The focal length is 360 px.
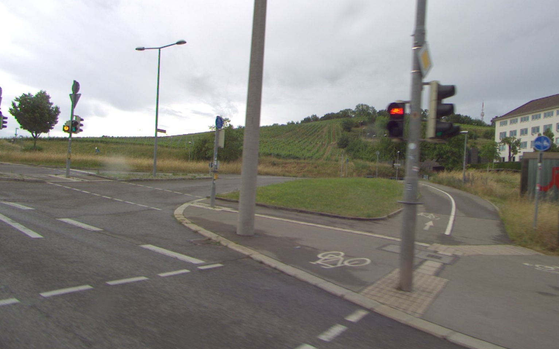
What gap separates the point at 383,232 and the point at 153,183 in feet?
47.5

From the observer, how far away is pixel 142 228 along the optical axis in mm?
8528

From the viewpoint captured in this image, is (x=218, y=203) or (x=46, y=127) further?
(x=46, y=127)

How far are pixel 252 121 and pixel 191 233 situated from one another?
2900mm

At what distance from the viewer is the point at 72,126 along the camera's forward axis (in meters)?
18.9

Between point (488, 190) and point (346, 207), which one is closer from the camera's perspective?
point (346, 207)

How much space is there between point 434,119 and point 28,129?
3816cm

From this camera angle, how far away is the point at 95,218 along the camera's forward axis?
9112mm

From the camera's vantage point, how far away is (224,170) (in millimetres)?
38939

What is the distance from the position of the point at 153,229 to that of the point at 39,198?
5727 mm

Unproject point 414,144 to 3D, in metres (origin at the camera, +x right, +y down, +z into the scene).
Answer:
(2.06, -0.44, 5.36)

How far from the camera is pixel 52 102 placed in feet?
113

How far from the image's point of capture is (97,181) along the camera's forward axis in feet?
61.3

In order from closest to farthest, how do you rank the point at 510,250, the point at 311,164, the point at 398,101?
the point at 398,101 < the point at 510,250 < the point at 311,164

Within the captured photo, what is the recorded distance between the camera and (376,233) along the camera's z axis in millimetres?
9858

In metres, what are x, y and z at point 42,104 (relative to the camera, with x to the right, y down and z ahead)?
(-20.93, -5.93, 33.81)

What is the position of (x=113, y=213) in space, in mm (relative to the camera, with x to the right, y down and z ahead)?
(-4502, 1036, 10218)

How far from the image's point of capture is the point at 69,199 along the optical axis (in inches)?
491

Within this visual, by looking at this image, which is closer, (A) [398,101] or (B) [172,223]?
(A) [398,101]

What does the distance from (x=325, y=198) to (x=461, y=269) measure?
9847 mm

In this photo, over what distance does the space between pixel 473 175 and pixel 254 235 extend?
23099 mm

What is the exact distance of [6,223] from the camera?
24.6 feet

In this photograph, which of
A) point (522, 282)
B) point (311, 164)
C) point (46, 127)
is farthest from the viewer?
point (311, 164)
